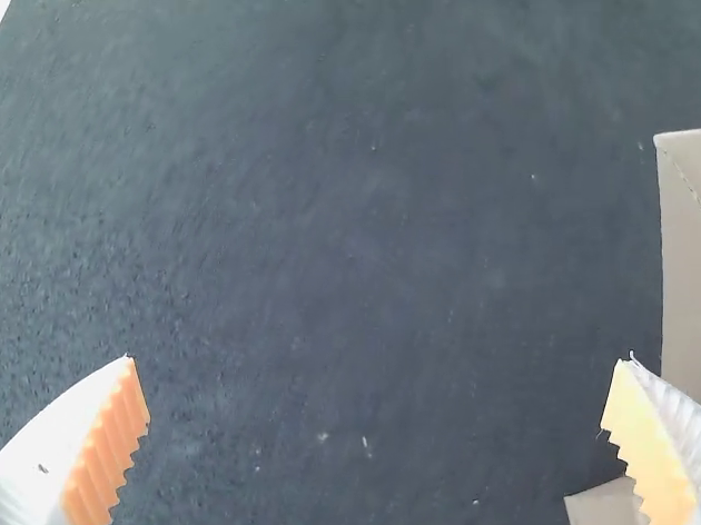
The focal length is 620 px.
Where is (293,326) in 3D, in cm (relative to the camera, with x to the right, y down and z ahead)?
(-2.9, 3.2, 30.5)

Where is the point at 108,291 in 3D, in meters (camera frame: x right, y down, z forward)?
(-0.134, 0.016, 0.314)

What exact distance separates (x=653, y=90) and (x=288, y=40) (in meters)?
0.252

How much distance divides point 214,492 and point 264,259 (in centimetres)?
12.3

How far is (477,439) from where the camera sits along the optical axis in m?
0.280

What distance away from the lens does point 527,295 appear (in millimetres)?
308

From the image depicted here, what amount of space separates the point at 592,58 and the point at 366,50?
0.511 feet

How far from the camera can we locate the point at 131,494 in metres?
0.271

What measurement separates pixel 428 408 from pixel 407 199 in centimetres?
11.3

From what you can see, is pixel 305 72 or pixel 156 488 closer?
pixel 156 488

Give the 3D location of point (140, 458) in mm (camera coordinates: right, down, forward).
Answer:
(-107, 98, 279)

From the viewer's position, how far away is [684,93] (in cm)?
36.4

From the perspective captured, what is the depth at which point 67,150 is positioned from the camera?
35.2 centimetres

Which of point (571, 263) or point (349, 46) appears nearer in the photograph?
point (571, 263)

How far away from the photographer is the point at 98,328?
1.003ft

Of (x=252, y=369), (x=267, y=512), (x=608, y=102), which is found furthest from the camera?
(x=608, y=102)

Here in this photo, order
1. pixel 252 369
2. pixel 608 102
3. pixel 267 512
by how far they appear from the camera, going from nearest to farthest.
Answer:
pixel 267 512 → pixel 252 369 → pixel 608 102

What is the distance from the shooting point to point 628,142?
0.346 meters

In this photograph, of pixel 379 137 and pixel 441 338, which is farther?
pixel 379 137

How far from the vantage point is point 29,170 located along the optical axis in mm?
348

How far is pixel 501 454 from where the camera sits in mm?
277

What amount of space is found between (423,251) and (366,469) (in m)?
0.116

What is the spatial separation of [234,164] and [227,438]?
0.504 feet
